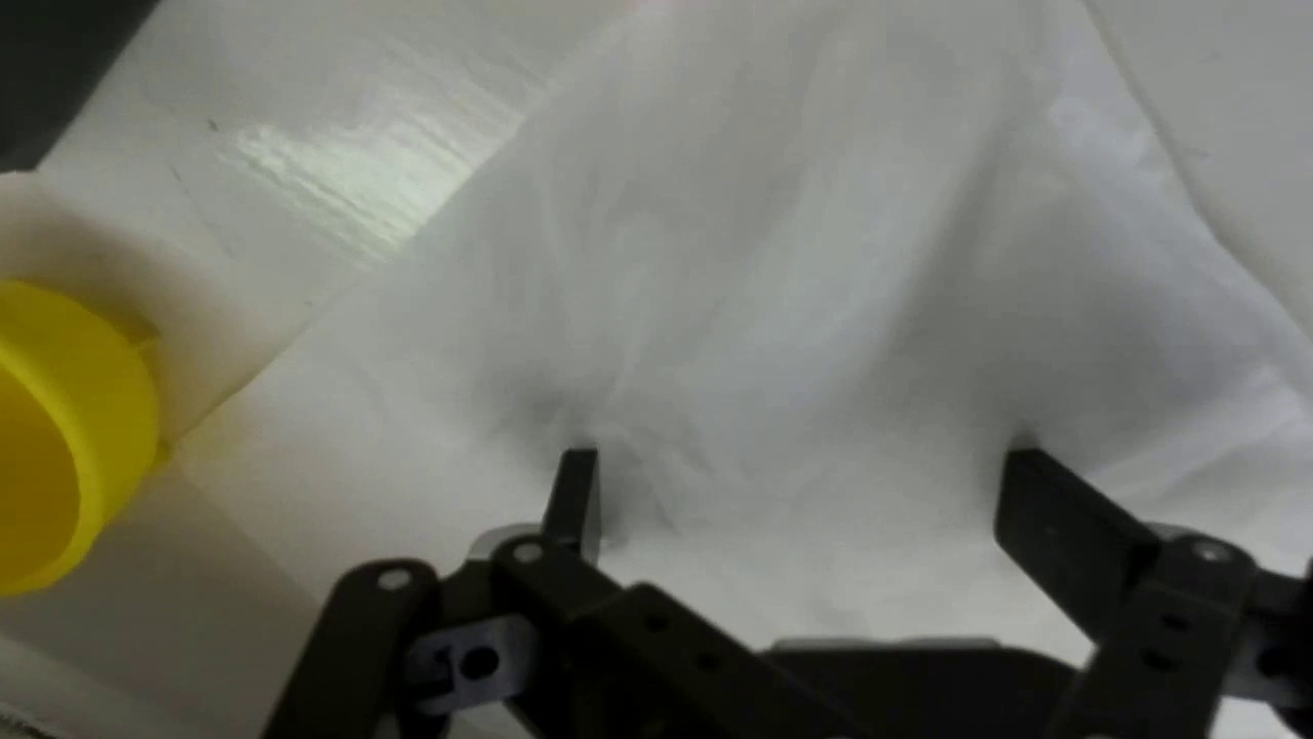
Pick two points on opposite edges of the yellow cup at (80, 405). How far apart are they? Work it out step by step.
Real size ≈ 4.9 cm
Edge pixels: (80, 303), (80, 561)
Apparent size = 561 - 303 = 258 px
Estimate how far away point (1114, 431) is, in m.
0.150
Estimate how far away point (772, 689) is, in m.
0.078
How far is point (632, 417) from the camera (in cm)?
15.7
